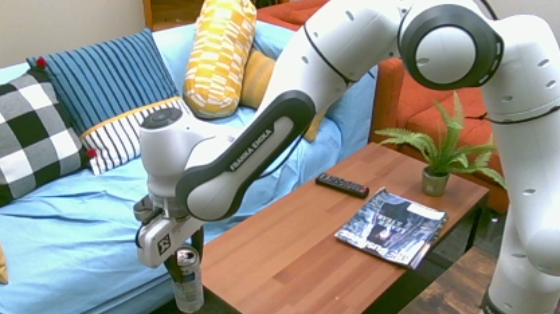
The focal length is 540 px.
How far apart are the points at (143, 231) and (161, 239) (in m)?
0.044
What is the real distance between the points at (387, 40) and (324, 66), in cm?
9.0
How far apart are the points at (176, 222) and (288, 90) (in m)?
0.346
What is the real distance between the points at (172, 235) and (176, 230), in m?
0.013
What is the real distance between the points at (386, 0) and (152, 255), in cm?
54.8
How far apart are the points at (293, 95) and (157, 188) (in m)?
0.303
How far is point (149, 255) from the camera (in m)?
0.918
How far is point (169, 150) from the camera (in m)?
0.849
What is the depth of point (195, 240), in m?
1.048
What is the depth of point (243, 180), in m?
0.787
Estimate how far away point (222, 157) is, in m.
0.778
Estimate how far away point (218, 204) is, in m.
0.797
